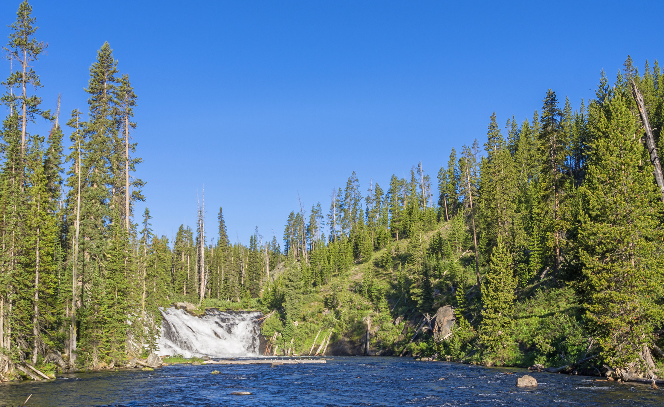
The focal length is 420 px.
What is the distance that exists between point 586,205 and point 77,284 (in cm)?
4185

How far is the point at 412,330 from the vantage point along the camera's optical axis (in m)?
59.0

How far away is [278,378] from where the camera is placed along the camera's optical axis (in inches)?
1331

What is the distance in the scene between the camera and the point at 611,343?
24562mm

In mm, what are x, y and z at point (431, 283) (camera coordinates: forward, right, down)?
(60281, 14239, 11418)

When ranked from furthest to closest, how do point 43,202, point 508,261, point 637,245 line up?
point 508,261, point 43,202, point 637,245

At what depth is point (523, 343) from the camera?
3838 cm

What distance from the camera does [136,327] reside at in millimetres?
41156

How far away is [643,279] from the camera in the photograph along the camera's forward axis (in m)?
24.2

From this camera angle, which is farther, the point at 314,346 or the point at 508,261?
the point at 314,346

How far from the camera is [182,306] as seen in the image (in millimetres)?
71938

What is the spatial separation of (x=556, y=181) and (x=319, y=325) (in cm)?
4605

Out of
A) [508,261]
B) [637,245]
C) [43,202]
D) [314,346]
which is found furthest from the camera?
[314,346]

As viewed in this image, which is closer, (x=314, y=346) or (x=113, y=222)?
(x=113, y=222)

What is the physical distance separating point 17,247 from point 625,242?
39.2 metres

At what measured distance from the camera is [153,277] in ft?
165

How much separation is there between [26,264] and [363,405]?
85.7ft

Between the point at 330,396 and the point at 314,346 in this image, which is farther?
the point at 314,346

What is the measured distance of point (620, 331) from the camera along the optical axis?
24.3m

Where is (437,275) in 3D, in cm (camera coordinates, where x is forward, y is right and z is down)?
(6681, 1662, 1140)

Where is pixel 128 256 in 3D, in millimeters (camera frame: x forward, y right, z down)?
(41031, -19750, 5139)

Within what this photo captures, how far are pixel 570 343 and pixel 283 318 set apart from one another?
5088 cm

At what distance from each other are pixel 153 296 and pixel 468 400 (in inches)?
1450
